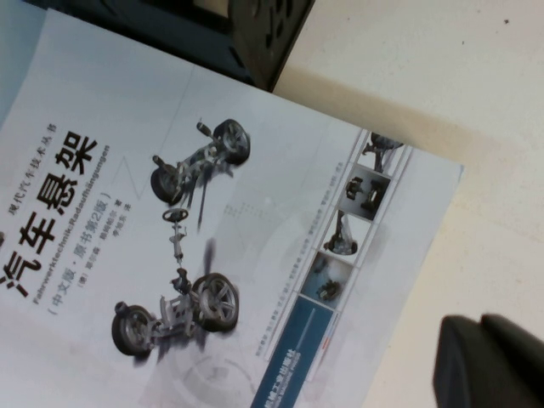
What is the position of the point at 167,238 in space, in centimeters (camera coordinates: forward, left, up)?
(29.6, 5.7, -1.6)

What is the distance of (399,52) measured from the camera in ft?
1.035

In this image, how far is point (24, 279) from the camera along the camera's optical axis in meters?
0.306

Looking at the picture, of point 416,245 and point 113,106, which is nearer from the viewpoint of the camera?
point 416,245

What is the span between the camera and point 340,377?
0.271m

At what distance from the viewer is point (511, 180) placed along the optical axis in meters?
0.294

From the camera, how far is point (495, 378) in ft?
0.283

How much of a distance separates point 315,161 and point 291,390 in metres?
0.124

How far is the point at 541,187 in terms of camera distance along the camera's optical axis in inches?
11.43

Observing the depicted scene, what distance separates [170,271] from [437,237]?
0.508ft

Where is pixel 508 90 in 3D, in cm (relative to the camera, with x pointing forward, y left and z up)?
(30.1, -14.2, 7.0)

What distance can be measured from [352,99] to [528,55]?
0.339ft

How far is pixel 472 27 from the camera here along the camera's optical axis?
0.310 metres

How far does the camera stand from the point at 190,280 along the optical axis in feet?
0.953

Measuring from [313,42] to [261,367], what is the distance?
20.1 centimetres

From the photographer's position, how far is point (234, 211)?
291 mm

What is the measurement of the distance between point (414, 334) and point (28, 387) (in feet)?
0.738

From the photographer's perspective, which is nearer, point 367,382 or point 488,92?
point 367,382

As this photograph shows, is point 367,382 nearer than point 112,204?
Yes

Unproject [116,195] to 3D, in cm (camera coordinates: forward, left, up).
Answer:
(30.4, 8.8, 0.9)

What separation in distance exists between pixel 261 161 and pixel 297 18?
0.320 feet
